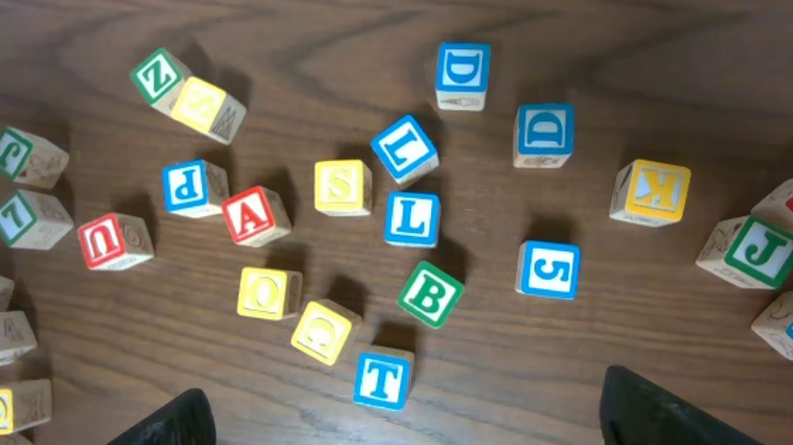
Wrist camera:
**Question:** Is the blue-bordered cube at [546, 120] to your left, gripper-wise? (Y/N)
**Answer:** N

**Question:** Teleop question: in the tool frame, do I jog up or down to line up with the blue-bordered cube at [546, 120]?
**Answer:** You'd move up.

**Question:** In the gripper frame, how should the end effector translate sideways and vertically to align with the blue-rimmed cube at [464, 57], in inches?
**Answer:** It's 1.6 in to the right and 2.5 in up in the gripper's frame.

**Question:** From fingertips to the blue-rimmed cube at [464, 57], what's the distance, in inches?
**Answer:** Around 9.3 in to the blue-rimmed cube at [464, 57].

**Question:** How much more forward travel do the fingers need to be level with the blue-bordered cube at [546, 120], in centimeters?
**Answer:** I'd say 19.8 cm.

